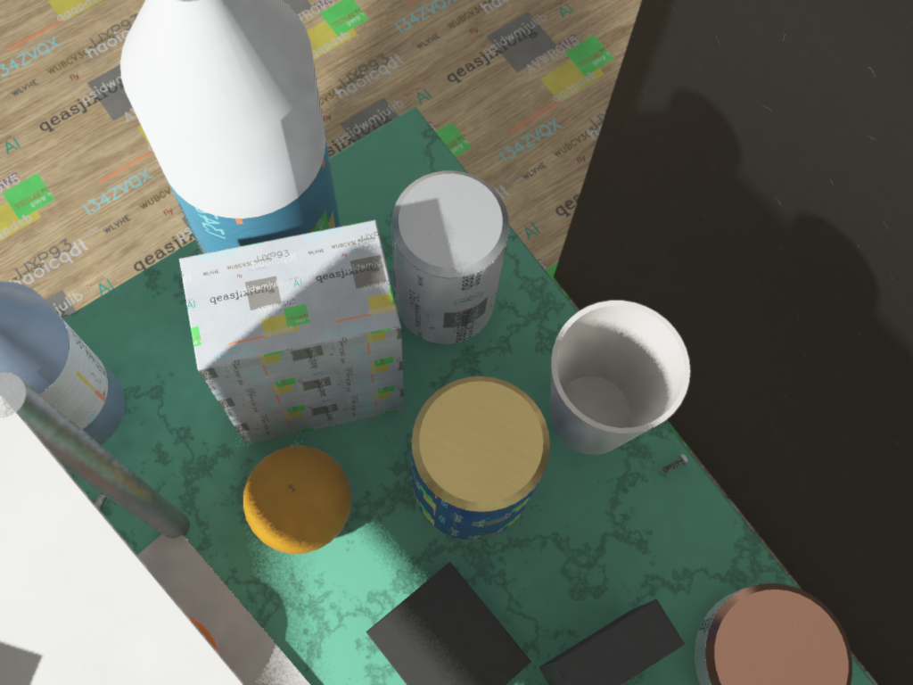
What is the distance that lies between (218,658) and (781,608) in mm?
378

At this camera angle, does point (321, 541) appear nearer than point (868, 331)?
Yes

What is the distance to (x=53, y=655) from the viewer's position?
13.77 inches

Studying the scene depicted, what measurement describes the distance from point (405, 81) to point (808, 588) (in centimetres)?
87.1

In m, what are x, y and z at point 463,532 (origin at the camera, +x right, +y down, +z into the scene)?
(0.004, 0.111, 0.624)

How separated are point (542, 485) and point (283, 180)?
26.1cm

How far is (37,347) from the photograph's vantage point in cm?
53.2

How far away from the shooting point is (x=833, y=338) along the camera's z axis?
36.14 inches

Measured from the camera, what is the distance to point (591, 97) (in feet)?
5.01

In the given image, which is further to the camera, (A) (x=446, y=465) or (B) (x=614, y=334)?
(B) (x=614, y=334)

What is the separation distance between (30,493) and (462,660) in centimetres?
31.6

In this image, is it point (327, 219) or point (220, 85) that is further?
point (327, 219)

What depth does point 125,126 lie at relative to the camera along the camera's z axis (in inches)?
58.49

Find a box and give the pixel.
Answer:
(616, 649)

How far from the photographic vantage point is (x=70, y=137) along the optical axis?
147.7 cm

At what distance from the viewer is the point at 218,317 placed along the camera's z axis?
1.736ft

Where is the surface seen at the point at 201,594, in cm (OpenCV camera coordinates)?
(-15.2, 15.0, 63.3)

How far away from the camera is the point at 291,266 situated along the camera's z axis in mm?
539
